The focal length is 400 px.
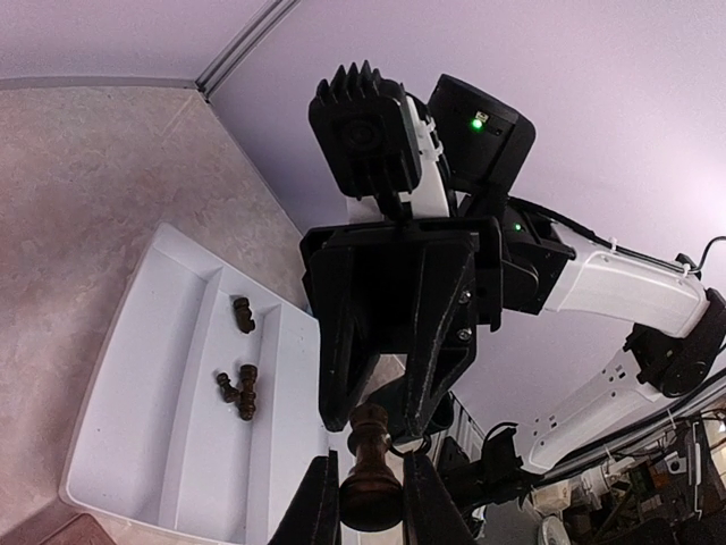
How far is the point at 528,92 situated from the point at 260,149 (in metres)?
0.457

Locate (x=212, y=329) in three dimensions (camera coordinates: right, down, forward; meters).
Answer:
(-0.152, 0.057, 0.380)

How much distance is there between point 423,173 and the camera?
17.9cm

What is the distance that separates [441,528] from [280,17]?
733mm

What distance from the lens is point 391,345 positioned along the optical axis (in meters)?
0.180

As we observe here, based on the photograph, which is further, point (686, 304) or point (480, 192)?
point (686, 304)

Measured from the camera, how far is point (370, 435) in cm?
11.3

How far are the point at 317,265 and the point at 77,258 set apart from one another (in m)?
0.260

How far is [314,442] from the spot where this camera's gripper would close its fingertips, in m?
0.339

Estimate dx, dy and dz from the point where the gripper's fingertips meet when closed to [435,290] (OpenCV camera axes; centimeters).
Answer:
(2.6, -4.4, 5.9)

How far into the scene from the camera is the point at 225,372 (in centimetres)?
35.4

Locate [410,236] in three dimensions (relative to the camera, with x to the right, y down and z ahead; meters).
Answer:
(0.020, -0.016, 0.174)

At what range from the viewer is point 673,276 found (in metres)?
0.275

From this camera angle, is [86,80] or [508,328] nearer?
[86,80]

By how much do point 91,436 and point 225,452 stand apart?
4.75 inches

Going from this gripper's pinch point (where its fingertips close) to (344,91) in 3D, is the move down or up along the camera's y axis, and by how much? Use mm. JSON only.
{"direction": "up", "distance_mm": 118}

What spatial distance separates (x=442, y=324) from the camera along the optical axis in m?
0.145

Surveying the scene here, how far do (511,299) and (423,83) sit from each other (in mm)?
425

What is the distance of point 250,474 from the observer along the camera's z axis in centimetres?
31.6

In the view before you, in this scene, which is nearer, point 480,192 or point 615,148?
point 480,192

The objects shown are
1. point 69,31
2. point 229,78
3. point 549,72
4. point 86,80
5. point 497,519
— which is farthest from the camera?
point 229,78

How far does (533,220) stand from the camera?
27.4 centimetres

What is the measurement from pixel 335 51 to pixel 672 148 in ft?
1.821

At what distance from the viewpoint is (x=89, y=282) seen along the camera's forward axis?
291 mm

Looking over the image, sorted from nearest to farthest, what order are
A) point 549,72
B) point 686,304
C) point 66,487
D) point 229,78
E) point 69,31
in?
1. point 66,487
2. point 686,304
3. point 69,31
4. point 549,72
5. point 229,78

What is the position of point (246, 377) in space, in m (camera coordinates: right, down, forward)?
(-0.113, 0.101, 0.368)

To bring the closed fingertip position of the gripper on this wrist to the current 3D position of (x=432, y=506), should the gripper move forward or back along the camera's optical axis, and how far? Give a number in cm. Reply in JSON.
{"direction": "back", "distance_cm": 2.7}
